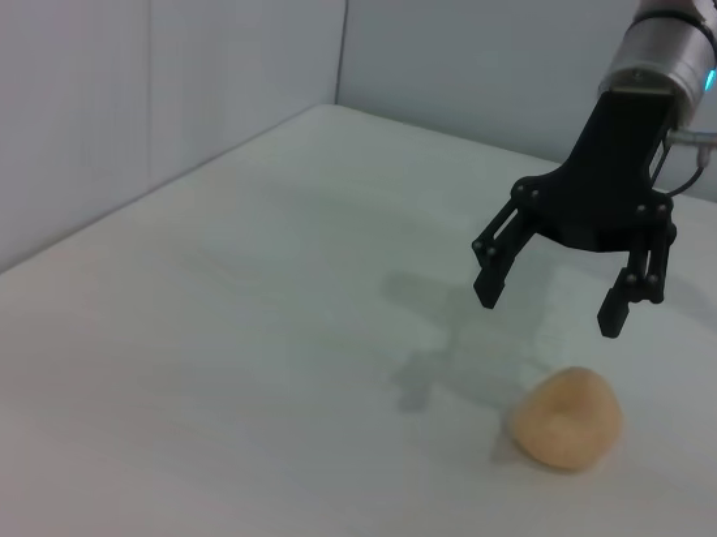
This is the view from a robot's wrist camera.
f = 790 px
**Question:** narrower than 5 cm, the pastry? Reply YES or NO.
**Answer:** NO

**Question:** Find the distance between the pastry and the camera. I need it in centimeters. A rough figure will do. Tell me briefly.
**Answer:** Around 47 cm.

